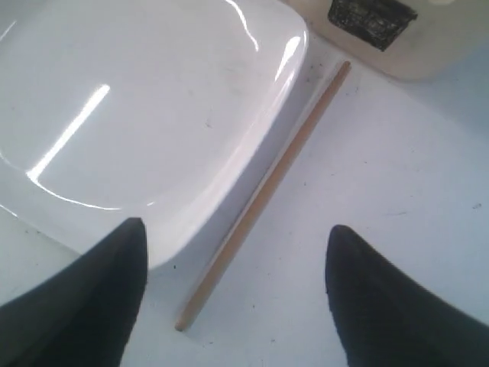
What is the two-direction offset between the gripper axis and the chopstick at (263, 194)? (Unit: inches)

right 0.6 inches / down 1.5 inches

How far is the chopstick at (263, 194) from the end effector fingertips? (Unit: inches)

~5.9 inches

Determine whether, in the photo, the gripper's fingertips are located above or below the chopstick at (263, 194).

below

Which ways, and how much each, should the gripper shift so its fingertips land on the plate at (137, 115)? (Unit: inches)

left 3.0 inches / up 0.4 inches / forward 7.1 inches

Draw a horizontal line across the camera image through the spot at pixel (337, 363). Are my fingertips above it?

yes

